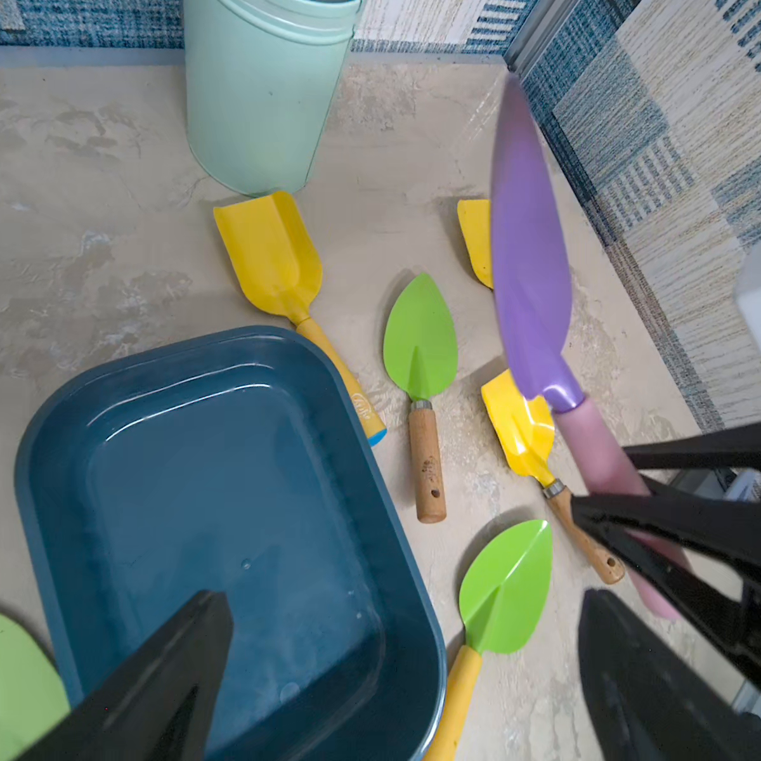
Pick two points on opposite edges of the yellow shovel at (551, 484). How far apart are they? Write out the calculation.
Real span ≈ 16.7 cm
Endpoints: (500, 374), (584, 555)
Span in the image = √((584 − 500)² + (555 − 374)²) = 200 px
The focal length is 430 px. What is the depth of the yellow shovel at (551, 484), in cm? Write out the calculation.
Distance = focal length × real span / span in the image = 430 × 16.7 / 200 = 35.9 cm
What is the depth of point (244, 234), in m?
0.328
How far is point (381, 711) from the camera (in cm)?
25.9
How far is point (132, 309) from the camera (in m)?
0.292
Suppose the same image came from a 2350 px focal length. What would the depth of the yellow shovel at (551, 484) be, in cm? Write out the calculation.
Distance = focal length × real span / span in the image = 2350 × 16.7 / 200 = 196.2 cm
